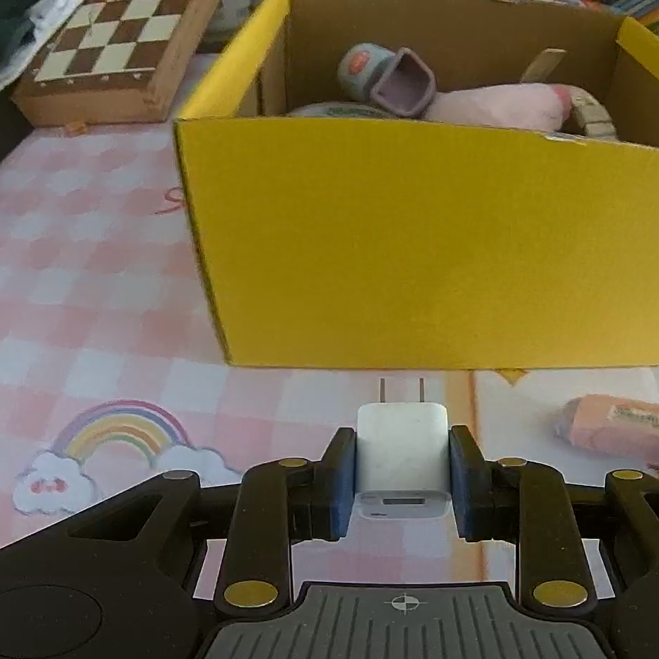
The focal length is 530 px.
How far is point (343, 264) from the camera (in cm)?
18.0
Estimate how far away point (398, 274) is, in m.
0.18
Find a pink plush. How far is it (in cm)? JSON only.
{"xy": [497, 104], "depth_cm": 25.6}
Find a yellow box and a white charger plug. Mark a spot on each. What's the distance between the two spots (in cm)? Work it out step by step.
Yellow box: pixel (476, 247), depth ~ 17.8 cm
White charger plug: pixel (401, 447), depth ~ 13.4 cm
Difference across the image ~ 6.2 cm
Depth difference = 17.8 - 13.4 = 4.4 cm
Distance = sqrt(difference across the image**2 + depth difference**2) = sqrt(6.2**2 + 4.4**2) = 7.6 cm
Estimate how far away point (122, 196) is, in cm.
29.9
